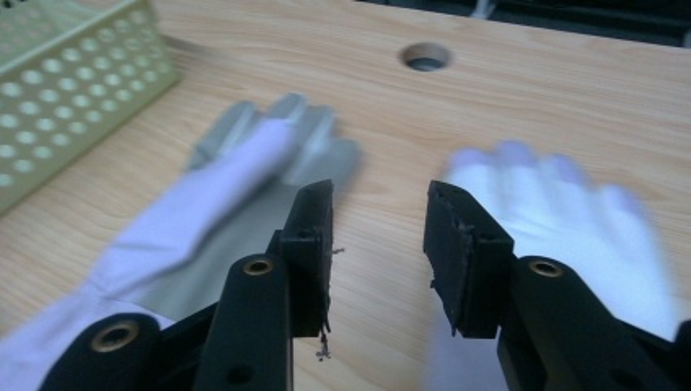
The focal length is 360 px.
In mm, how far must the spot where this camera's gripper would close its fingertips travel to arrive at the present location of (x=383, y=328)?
102

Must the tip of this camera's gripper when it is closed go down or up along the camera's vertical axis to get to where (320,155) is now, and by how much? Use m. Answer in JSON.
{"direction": "up", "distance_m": 0.033}

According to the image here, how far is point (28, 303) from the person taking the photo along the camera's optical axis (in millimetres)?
214

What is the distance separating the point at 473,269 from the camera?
0.073 metres

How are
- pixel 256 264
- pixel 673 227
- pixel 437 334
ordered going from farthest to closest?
pixel 673 227 → pixel 437 334 → pixel 256 264

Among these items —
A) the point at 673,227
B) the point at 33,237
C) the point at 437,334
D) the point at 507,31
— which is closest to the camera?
the point at 437,334

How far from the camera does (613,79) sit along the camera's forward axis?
29.9 cm

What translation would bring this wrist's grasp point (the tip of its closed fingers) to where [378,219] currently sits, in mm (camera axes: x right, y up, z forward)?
(13, -9, 119)

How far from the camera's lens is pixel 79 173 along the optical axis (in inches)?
10.94

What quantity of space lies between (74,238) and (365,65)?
27.3cm

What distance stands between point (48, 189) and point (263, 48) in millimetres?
229

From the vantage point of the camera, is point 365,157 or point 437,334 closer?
point 437,334

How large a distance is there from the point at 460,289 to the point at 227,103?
29.3cm

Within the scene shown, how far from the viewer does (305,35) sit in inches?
14.86

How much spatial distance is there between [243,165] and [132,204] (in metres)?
0.110

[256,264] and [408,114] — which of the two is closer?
[256,264]

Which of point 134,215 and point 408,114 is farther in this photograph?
point 408,114

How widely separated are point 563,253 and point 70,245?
0.299 metres

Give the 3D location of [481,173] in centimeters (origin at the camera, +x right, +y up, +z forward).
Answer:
(8.1, 1.3, 20.9)

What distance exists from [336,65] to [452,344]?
0.866 feet

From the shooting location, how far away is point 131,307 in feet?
0.587

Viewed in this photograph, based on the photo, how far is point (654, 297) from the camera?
0.156m

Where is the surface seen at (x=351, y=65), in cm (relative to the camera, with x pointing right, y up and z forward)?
(0.6, 12.3, 33.8)

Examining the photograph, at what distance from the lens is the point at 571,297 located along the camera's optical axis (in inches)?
2.39

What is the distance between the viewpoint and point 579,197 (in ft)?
0.646

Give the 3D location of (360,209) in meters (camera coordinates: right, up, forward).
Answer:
(0.011, -0.010, 0.237)

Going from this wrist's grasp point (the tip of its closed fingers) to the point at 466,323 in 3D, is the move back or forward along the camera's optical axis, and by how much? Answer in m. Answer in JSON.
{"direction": "back", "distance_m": 0.035}
